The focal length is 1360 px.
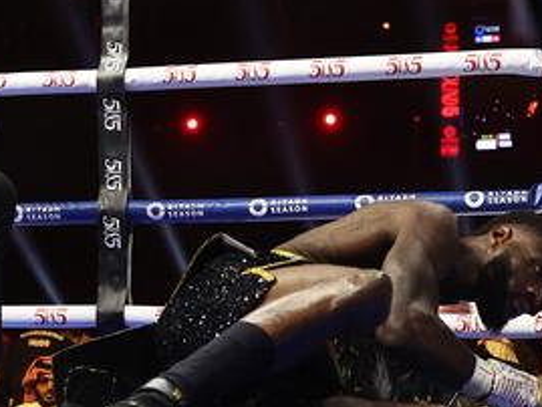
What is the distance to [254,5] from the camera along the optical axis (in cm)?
1009

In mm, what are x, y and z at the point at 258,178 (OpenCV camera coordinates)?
(-92, -188, 10198)

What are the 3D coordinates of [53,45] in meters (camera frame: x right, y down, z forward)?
(-1.58, -1.15, 9.80)

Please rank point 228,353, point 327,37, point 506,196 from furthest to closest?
point 327,37 > point 506,196 > point 228,353

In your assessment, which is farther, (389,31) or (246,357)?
(389,31)

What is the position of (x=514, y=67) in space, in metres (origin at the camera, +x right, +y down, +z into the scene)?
(0.47, -0.26, 2.68)

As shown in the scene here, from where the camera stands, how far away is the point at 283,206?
2.79 metres

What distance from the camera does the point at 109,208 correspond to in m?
2.83

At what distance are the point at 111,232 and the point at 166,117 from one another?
7459 millimetres

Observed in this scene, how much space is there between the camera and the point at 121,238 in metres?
2.80

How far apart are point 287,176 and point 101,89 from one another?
7.26 m

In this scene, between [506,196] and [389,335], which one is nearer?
[389,335]

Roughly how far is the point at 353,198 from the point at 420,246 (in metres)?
0.60

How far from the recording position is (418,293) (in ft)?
7.06

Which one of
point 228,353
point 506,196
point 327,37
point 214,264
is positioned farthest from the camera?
point 327,37

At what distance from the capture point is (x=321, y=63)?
112 inches

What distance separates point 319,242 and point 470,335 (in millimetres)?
531

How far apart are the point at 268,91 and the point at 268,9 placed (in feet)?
2.01

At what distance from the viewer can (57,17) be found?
9.82 m

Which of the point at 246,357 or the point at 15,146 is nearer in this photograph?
the point at 246,357

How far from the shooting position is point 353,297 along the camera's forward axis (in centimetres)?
196

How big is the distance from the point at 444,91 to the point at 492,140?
1.63 ft

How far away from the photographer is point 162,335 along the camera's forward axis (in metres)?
2.18
